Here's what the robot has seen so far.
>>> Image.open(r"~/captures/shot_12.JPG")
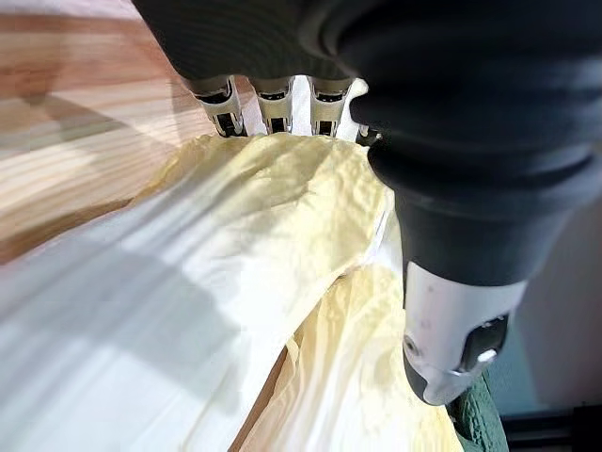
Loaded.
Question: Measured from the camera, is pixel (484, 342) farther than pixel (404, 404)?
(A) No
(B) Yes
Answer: (A) No

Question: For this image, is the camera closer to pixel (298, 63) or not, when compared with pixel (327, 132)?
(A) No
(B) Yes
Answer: (B) Yes

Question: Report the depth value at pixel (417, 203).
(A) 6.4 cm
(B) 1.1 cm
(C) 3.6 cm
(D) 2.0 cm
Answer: (A) 6.4 cm

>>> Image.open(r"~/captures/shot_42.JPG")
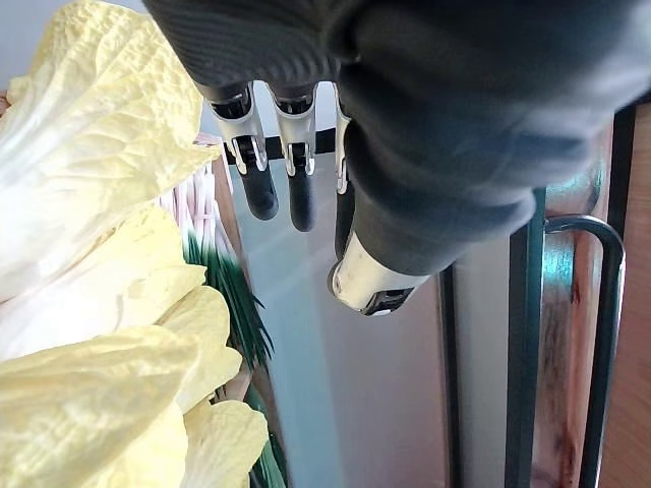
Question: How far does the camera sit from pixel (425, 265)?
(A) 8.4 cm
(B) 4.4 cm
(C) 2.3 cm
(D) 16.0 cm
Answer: (A) 8.4 cm

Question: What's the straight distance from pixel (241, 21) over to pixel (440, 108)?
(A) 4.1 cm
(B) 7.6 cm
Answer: (A) 4.1 cm

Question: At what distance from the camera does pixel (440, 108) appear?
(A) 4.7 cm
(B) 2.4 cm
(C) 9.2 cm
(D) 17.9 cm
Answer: (A) 4.7 cm

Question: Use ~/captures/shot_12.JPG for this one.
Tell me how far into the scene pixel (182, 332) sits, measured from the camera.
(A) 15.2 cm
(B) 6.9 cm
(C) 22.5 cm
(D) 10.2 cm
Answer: (D) 10.2 cm

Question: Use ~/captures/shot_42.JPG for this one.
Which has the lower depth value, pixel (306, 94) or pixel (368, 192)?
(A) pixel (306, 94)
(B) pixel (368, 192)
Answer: (B) pixel (368, 192)

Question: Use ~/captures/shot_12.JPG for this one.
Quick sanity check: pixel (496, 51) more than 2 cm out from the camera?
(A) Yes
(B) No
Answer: (A) Yes

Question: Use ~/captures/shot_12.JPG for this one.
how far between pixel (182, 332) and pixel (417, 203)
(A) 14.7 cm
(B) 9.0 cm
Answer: (B) 9.0 cm

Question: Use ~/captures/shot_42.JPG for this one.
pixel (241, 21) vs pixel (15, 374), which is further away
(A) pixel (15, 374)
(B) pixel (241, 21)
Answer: (A) pixel (15, 374)

